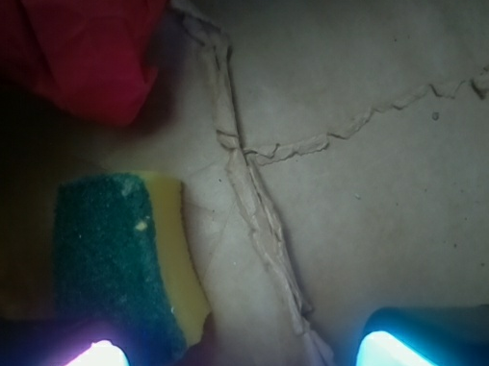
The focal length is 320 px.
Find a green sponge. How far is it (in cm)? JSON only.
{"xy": [120, 266], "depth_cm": 7.8}
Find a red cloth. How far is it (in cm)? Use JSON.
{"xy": [69, 50], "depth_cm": 6.9}
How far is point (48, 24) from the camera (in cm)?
6.3
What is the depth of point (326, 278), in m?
0.099
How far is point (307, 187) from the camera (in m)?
0.100
